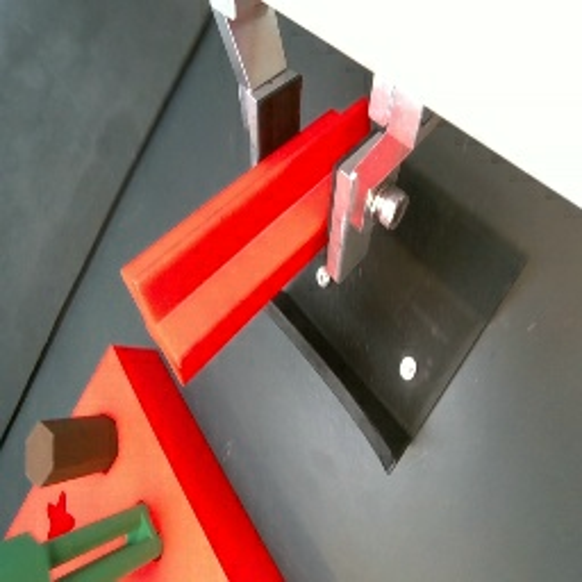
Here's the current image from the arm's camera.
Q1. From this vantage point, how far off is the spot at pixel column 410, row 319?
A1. 23.4 centimetres.

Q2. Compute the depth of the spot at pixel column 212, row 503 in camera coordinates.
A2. 25.6 centimetres.

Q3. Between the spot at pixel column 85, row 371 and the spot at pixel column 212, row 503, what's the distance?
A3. 20.5 centimetres.

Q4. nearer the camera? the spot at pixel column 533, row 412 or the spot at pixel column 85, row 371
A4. The spot at pixel column 533, row 412.

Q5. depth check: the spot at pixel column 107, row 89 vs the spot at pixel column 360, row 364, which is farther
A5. The spot at pixel column 107, row 89.

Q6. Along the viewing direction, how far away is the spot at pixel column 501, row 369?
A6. 21.4 centimetres.

